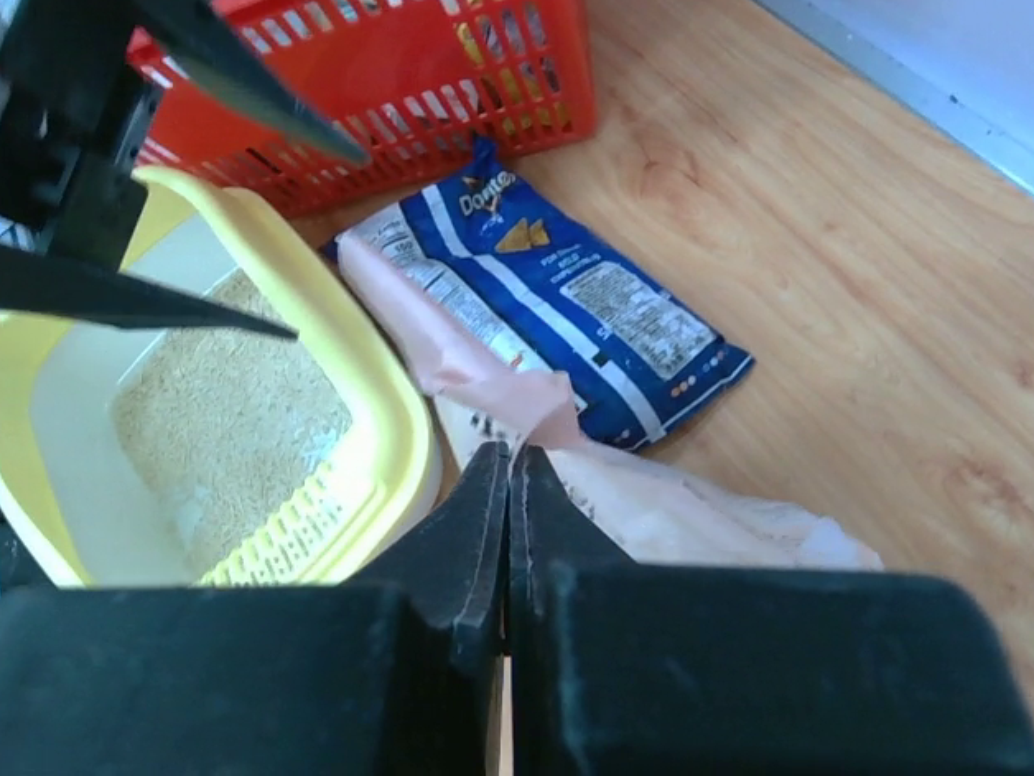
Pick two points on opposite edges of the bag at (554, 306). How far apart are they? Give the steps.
True size ≈ 25.5 cm
Endpoints: (417, 193), (688, 416)
Size in the image = √((688 - 417)² + (416 - 193)²) = 351 px
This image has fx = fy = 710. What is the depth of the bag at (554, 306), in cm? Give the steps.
Distance = focal length · true size / size in the image = 710 · 25.5 / 351 = 51.6 cm
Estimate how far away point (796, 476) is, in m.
0.437
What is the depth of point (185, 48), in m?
0.236
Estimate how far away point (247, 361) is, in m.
0.617
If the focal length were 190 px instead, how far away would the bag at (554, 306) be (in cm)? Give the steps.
Distance = focal length · true size / size in the image = 190 · 25.5 / 351 = 13.8 cm
